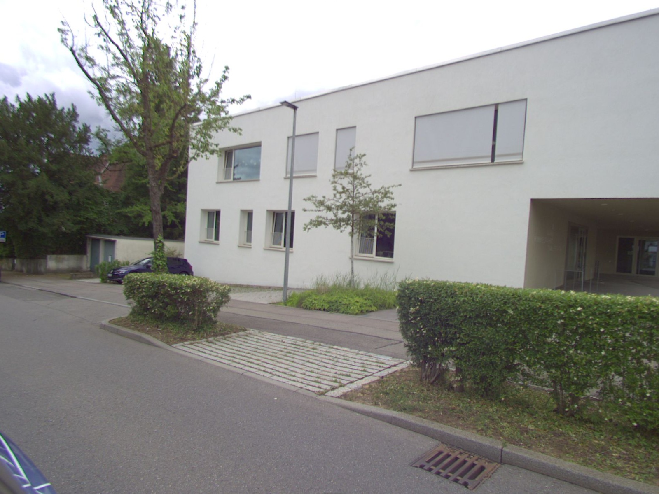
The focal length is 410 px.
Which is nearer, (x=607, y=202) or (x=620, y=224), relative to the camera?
(x=607, y=202)

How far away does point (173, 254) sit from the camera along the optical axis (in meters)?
28.4

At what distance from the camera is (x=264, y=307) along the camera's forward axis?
11.7 meters

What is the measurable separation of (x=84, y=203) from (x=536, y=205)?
2920 centimetres

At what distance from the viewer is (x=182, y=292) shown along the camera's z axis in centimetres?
739

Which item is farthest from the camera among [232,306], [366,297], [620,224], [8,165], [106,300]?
[8,165]

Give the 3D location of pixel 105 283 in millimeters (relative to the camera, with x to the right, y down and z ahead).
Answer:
(-11820, 1869, 21856)

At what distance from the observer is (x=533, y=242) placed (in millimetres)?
12635

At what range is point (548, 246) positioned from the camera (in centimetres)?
1400

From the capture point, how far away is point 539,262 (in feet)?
43.5

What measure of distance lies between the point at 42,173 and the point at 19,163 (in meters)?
2.91

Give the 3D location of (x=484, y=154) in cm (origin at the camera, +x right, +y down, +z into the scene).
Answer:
(502, -291, 1317)

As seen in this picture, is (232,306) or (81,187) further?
(81,187)

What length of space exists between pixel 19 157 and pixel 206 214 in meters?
12.7

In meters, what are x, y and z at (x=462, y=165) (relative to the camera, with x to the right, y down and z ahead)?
(4.39, -2.62, 13.45)

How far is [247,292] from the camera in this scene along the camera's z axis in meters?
17.0

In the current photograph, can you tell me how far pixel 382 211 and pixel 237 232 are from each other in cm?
1094

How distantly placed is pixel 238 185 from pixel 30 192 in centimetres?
1464

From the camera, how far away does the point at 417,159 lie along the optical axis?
14.8 meters

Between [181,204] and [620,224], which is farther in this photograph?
[181,204]

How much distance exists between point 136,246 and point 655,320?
28718 mm

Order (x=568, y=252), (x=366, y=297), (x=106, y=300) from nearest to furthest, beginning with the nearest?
(x=366, y=297) < (x=106, y=300) < (x=568, y=252)

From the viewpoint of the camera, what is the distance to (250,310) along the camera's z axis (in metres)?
11.2
